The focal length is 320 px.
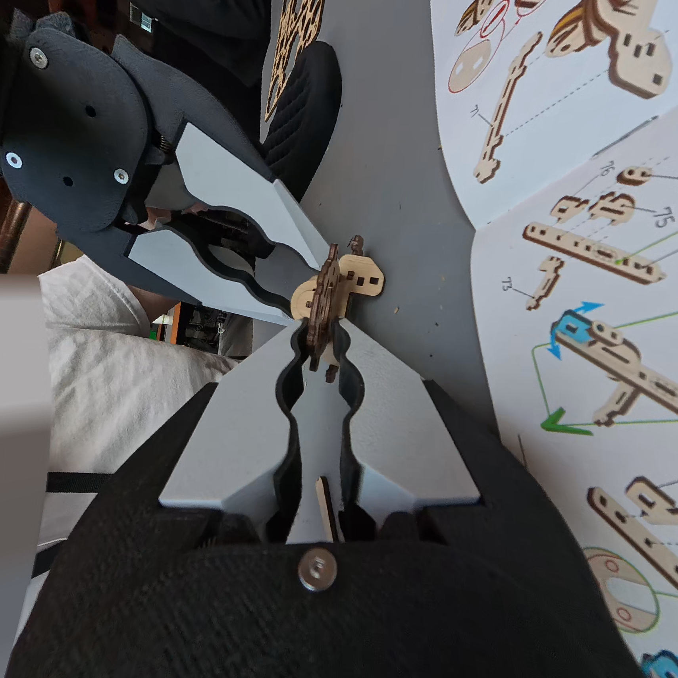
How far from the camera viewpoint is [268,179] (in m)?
0.14

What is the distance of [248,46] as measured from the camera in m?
0.91

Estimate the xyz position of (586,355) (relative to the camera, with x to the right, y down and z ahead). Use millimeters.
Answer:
(59, 4, 80)

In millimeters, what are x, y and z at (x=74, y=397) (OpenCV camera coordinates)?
(-244, 54, 281)

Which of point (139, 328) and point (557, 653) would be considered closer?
point (557, 653)

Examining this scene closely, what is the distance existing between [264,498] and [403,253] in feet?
0.40

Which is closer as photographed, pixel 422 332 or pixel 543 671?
pixel 543 671

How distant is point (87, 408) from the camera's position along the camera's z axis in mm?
281

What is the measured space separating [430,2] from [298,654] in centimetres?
24.7

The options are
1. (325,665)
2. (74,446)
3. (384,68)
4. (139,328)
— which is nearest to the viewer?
(325,665)

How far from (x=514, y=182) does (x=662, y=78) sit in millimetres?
34

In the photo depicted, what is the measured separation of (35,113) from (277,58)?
420mm

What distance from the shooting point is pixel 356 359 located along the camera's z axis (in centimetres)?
10.5

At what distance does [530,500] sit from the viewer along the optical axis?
2.55 inches

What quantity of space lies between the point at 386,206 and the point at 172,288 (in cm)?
11.9

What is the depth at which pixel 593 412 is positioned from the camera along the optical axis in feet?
0.26

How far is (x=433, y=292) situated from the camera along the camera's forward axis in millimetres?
133

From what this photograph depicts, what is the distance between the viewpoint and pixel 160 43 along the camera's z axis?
107.9cm

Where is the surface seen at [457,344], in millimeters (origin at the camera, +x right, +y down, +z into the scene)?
(43, 2, 119)

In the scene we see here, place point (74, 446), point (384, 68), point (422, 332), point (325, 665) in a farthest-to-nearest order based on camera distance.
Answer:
1. point (74, 446)
2. point (384, 68)
3. point (422, 332)
4. point (325, 665)

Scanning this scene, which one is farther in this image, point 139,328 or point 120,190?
point 139,328

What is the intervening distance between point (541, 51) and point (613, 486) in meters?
0.12

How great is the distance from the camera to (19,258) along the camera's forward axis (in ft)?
14.36
